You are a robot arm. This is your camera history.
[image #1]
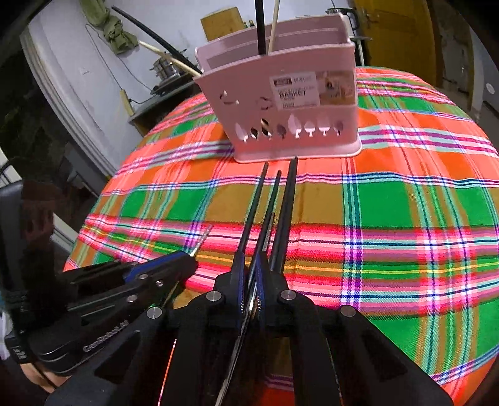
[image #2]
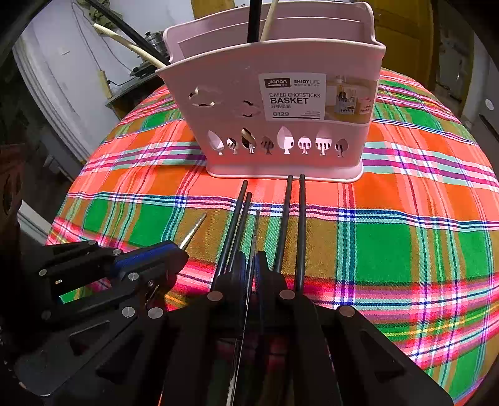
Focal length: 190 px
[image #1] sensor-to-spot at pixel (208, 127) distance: 11.6in
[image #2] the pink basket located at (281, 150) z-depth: 5.5in
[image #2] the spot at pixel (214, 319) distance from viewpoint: 2.7in
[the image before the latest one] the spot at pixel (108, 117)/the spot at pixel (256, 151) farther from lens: The spot at pixel (108, 117)
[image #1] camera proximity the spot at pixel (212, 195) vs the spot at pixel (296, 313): The spot at pixel (296, 313)
